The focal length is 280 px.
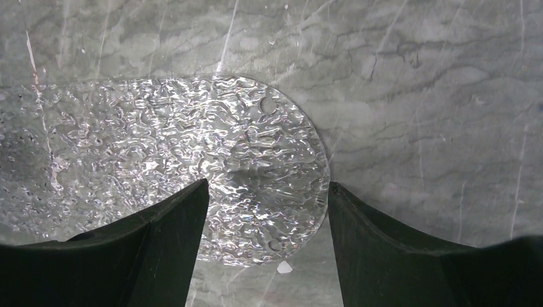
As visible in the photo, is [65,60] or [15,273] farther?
[65,60]

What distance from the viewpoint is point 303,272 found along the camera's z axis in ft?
0.560

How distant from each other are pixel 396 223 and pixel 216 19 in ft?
0.425

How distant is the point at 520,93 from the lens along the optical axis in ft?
0.394

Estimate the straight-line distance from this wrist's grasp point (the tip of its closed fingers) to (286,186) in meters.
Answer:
0.015

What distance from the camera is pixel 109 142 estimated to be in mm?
183

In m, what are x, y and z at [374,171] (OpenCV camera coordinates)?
(0.051, 0.010, 0.144)

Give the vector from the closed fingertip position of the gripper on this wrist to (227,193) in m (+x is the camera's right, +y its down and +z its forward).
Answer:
(-0.024, 0.007, 0.020)

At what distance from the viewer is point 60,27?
17.1 centimetres

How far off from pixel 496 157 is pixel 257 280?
0.151 meters

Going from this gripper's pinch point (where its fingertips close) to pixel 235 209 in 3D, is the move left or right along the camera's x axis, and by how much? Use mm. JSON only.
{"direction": "left", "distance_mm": 19}

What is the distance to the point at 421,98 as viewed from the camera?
13.0 cm

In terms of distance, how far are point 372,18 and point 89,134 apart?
18.7 centimetres

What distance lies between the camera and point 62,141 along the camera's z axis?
0.194m

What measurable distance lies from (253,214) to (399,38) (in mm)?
122

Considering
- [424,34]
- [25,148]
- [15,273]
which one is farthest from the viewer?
[25,148]

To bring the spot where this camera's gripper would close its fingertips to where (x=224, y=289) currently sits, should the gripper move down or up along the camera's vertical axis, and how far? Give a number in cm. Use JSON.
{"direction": "down", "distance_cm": 7.6}

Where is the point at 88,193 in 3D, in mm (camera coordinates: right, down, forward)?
(-136, 30, 200)

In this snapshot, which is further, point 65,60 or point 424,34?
point 65,60

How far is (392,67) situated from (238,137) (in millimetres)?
87

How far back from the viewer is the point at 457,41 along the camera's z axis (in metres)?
0.121

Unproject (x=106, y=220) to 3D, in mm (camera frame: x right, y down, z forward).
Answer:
(-124, 50, 202)

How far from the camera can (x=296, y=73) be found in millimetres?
142

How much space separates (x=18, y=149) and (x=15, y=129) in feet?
0.051

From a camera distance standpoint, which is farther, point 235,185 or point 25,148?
point 25,148

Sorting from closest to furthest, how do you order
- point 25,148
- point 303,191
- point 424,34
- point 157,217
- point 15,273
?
point 15,273
point 157,217
point 424,34
point 303,191
point 25,148

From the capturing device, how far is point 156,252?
87 mm
